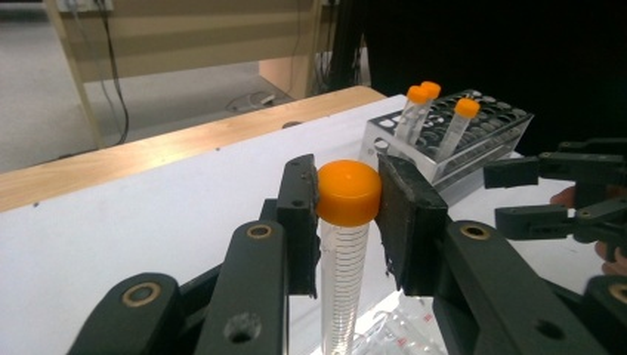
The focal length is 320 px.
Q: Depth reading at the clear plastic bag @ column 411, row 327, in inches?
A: 7.6 in
